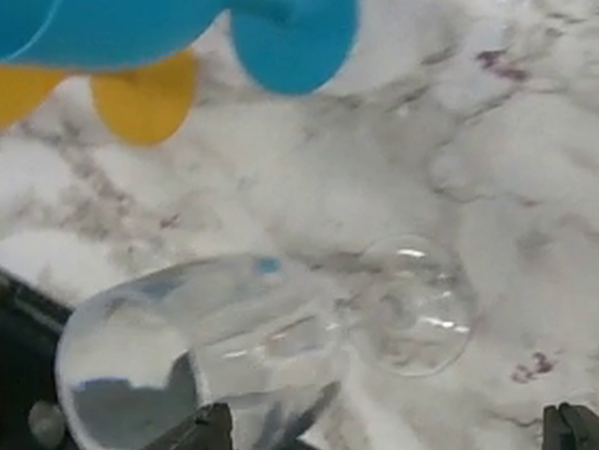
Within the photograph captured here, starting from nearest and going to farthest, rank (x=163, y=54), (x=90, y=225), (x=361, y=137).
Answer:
(x=163, y=54) < (x=361, y=137) < (x=90, y=225)

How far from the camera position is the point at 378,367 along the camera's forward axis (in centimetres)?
40.5

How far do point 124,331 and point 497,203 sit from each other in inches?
7.36

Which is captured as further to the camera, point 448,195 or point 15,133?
point 15,133

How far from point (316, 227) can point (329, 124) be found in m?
0.050

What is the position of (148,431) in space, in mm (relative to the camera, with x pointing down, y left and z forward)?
(61, 44, 251)

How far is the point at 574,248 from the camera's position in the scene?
1.142 ft

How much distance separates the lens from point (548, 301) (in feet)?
1.166

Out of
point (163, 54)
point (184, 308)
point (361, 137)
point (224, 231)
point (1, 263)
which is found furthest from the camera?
point (1, 263)

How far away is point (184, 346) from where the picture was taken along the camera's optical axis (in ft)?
0.785

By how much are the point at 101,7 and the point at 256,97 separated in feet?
0.518

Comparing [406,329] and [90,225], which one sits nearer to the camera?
[406,329]

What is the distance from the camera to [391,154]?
397 mm

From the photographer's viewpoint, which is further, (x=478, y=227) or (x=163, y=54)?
(x=478, y=227)

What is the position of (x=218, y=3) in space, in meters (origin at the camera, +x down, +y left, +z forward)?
(-0.085, 0.030, 0.342)

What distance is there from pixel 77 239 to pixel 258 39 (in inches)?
6.73

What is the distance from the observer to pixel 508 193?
364 millimetres

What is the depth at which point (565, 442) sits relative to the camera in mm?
119

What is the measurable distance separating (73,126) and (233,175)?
0.118 meters

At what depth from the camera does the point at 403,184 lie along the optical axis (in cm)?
39.4

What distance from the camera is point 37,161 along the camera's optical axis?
1.742 feet

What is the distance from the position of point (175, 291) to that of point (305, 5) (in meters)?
0.210

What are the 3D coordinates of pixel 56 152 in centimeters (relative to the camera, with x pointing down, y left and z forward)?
(-4.1, 14.0, 52.1)
